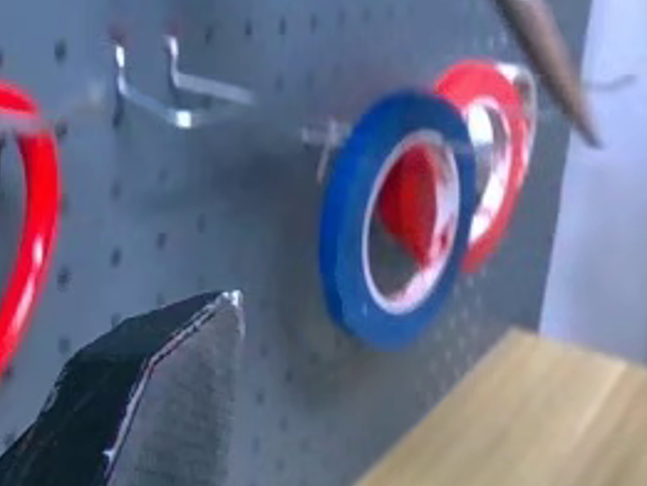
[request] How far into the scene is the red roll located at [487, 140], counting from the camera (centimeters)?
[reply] 52.7 centimeters
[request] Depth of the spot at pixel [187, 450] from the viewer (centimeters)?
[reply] 8.9 centimeters
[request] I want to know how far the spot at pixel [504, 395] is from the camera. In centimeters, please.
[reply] 67.3 centimeters
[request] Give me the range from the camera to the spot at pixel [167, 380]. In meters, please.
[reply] 0.085 meters
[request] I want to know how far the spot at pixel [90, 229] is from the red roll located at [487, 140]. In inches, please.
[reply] 10.6 inches
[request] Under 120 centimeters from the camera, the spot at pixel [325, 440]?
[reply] yes
